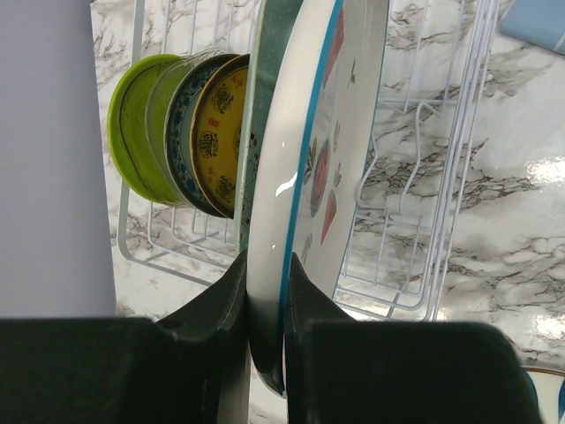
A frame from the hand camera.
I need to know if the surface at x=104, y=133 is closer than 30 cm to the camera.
no
